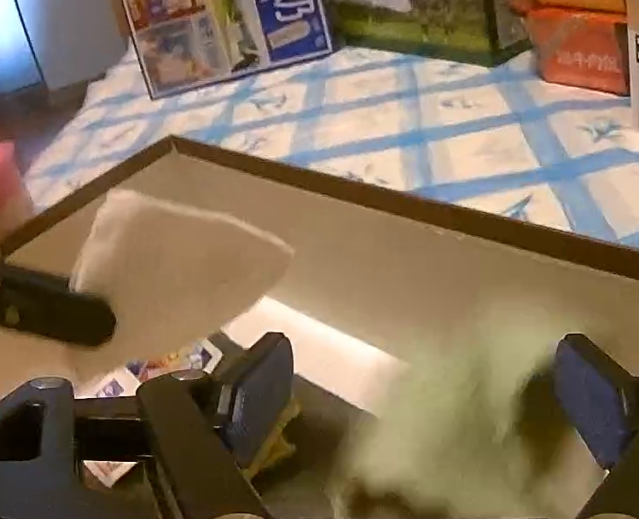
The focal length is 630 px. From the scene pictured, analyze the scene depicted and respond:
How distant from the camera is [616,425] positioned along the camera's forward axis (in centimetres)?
9.1

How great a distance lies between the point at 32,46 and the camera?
2881 millimetres

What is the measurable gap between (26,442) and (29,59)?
3.365 metres

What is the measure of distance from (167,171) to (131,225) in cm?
21.0

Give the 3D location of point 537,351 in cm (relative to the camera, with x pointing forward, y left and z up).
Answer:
(25.1, -8.9, -3.9)

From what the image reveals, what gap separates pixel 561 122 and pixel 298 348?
1.055ft

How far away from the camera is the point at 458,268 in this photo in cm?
26.7

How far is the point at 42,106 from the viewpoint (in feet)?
9.998

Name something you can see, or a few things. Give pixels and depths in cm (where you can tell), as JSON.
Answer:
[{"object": "blurred green cloth", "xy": [461, 414]}, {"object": "blue-checked bedsheet", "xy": [486, 150], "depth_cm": 52.3}]

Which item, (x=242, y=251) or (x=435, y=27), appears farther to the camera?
(x=435, y=27)

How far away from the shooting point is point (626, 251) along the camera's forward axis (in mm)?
200

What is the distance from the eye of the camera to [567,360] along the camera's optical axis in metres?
0.117

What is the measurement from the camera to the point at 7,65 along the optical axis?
2.970 metres

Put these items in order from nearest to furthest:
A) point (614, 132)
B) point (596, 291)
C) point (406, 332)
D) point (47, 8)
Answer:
1. point (596, 291)
2. point (406, 332)
3. point (614, 132)
4. point (47, 8)

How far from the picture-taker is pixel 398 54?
2.586 feet

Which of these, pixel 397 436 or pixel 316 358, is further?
pixel 316 358

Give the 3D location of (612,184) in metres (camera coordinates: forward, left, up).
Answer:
(0.431, -0.214, 0.053)

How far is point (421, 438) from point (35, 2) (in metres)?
3.151
